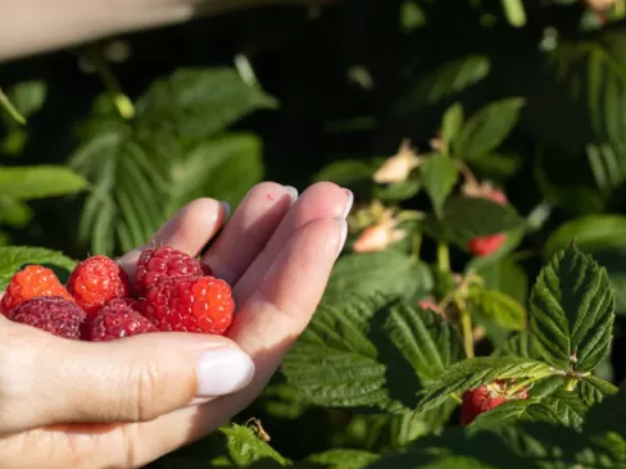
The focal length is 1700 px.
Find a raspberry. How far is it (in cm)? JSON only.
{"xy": [191, 305], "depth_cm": 39.4}
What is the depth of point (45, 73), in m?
0.66
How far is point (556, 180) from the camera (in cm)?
54.3
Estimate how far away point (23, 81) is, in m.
0.66
